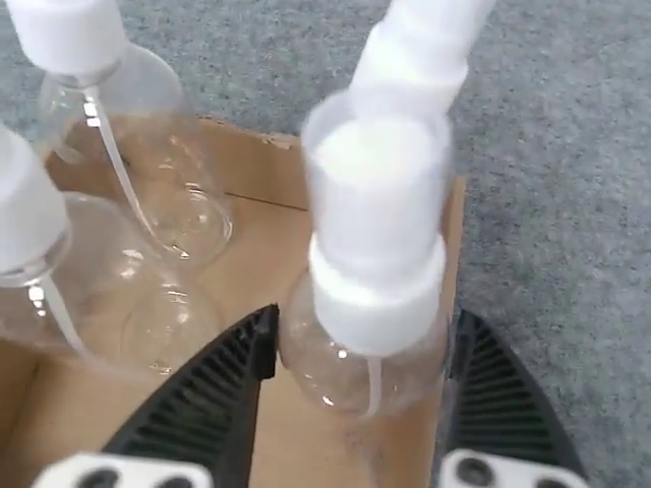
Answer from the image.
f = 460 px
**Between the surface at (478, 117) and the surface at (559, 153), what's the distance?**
That's roughly 5.8 cm.

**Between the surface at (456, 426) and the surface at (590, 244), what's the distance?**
That's roughly 23.1 cm.

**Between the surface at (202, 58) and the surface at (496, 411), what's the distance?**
That's roughly 33.8 cm.

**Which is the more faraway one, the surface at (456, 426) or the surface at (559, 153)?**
the surface at (559, 153)

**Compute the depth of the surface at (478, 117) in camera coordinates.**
Roughly 31.1 cm.

